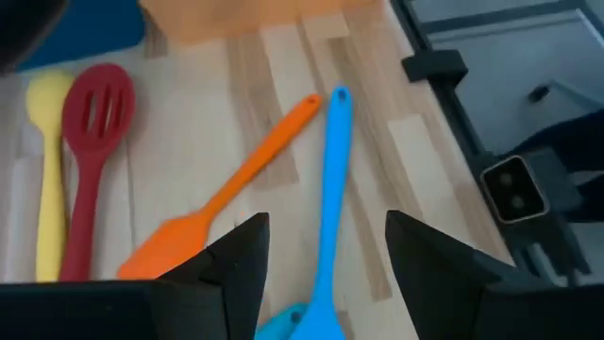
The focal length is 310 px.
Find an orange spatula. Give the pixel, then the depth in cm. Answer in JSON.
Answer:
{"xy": [222, 202], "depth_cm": 23.3}

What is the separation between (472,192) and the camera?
0.810 ft

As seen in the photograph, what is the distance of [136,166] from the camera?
0.246 m

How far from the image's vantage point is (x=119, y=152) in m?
0.249

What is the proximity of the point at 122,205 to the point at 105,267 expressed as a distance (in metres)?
0.046

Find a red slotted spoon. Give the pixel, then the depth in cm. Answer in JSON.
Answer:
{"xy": [90, 142], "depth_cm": 23.8}

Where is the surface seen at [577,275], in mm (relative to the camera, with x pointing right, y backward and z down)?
(188, -208, 70)

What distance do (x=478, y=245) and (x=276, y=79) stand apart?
0.217m

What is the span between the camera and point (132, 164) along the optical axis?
24.6cm

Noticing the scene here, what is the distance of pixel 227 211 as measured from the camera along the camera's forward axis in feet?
0.773

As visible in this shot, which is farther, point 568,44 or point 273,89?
point 568,44

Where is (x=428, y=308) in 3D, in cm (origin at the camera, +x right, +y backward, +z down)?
(3.2, -7.8, 3.5)

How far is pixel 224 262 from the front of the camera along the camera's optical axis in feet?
0.224

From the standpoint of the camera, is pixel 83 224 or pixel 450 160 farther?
pixel 450 160

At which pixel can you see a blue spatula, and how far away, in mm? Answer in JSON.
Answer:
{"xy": [329, 202], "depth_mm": 226}

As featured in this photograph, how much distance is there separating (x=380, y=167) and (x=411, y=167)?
26 mm

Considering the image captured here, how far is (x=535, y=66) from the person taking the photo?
133.4 centimetres

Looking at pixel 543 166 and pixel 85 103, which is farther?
pixel 85 103

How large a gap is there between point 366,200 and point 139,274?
176 mm

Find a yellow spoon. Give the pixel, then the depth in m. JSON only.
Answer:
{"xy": [47, 170], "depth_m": 0.233}

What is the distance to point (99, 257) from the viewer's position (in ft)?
0.723
